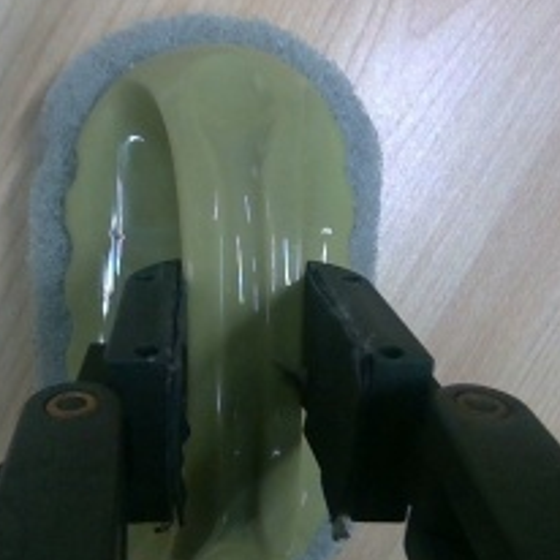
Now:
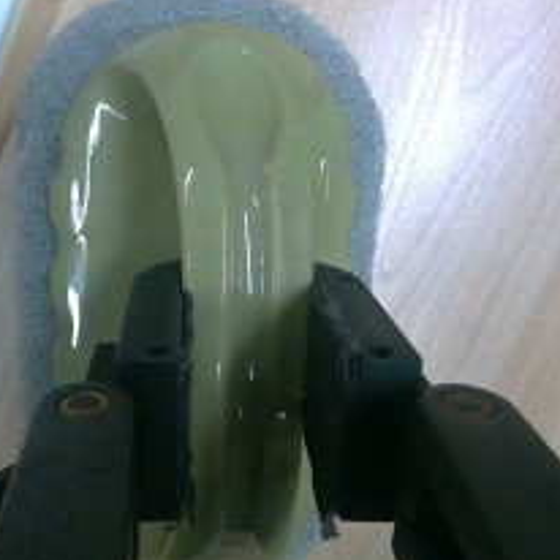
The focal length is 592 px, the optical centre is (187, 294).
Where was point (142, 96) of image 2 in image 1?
moved
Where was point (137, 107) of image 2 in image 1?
moved
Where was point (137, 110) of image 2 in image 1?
moved
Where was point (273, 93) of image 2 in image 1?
moved
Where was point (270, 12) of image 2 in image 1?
moved
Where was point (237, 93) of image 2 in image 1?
moved
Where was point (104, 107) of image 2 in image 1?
moved
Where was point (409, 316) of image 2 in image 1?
hidden
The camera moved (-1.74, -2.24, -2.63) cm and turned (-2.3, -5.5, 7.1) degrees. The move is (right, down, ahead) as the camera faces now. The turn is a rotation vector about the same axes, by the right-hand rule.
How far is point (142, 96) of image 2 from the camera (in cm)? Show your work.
Match in image 1: it moved, so can't triangulate
Estimated depth ≈ 10.2 cm
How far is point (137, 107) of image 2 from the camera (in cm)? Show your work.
Match in image 1: it moved, so can't triangulate
Estimated depth ≈ 10.5 cm
